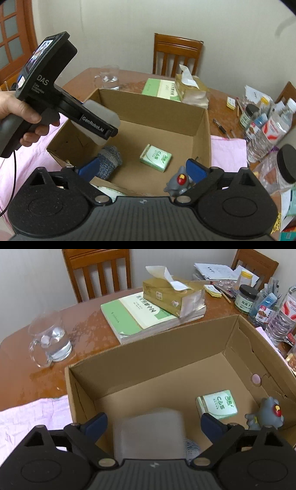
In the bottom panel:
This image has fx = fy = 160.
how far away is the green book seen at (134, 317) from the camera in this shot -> approx. 36.2 centimetres
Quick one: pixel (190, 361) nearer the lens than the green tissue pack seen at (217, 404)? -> no
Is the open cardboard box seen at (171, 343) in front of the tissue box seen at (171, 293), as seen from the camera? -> yes
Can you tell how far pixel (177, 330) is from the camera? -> approx. 21.6 centimetres
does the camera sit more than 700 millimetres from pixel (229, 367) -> no
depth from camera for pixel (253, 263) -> approx. 80.7 centimetres
